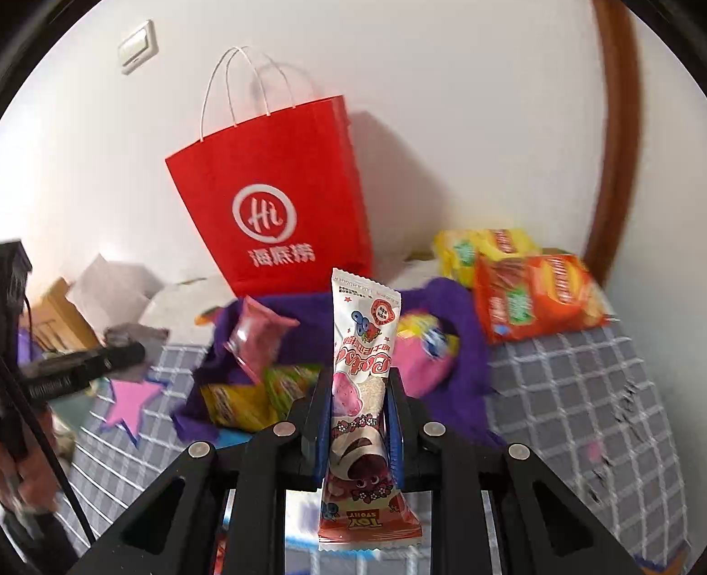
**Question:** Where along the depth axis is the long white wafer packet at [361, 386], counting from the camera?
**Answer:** about 4.0 in

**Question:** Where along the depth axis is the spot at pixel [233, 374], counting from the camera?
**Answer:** about 13.2 in

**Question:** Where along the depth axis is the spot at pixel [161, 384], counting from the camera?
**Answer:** about 13.4 in

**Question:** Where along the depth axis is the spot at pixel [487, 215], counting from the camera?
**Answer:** about 17.3 in

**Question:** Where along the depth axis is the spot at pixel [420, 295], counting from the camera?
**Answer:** about 13.7 in

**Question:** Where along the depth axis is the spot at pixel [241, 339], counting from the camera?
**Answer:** about 12.2 in

